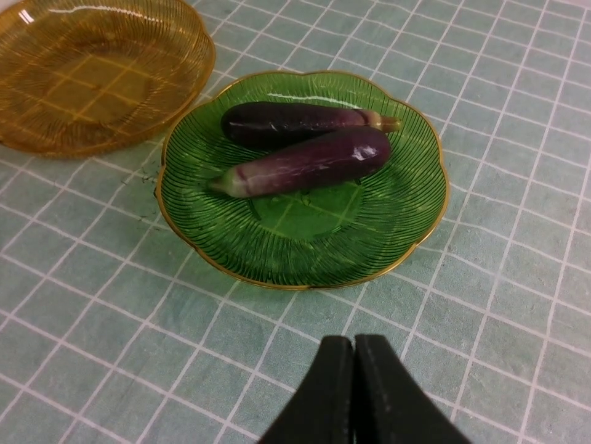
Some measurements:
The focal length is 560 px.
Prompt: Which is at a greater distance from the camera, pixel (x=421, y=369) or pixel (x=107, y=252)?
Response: pixel (x=107, y=252)

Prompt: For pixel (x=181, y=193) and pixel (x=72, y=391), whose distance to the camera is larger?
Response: pixel (x=181, y=193)

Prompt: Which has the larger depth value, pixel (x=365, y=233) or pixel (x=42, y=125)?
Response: pixel (x=42, y=125)

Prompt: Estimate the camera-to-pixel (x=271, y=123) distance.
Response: 51.7 centimetres

